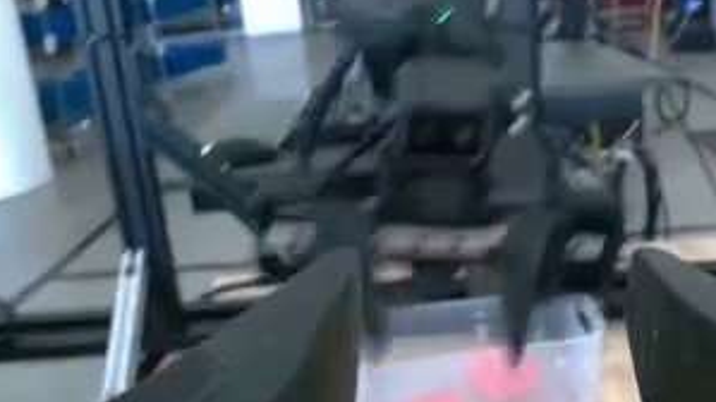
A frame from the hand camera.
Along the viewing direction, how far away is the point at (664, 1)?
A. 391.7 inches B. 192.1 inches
B
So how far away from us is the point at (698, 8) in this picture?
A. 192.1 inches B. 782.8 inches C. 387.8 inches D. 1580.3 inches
A
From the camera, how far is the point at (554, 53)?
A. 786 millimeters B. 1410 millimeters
B
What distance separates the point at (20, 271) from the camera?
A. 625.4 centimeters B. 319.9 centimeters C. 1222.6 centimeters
B
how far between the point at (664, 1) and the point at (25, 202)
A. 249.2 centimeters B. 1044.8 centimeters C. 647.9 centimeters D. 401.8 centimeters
D
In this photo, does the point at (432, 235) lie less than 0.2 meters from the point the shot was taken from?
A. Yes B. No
B
